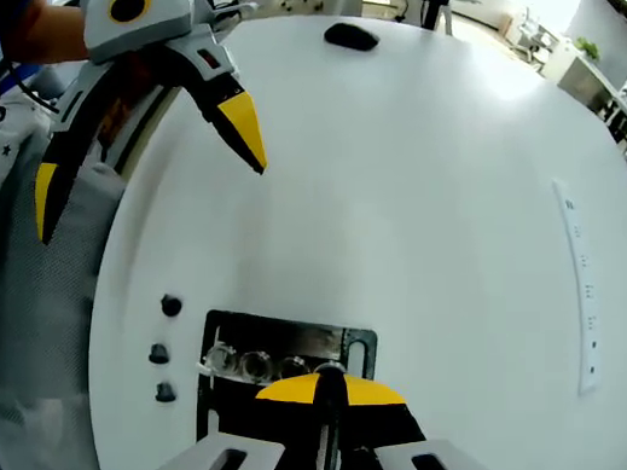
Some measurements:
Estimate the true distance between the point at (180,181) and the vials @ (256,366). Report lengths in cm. approximately 21.1 cm
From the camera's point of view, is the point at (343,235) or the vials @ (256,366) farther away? the point at (343,235)
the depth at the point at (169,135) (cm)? approximately 28.3 cm
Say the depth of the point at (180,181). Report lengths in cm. approximately 25.1 cm
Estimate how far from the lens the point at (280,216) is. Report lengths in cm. approximately 22.8 cm
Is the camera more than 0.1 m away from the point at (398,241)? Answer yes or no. yes
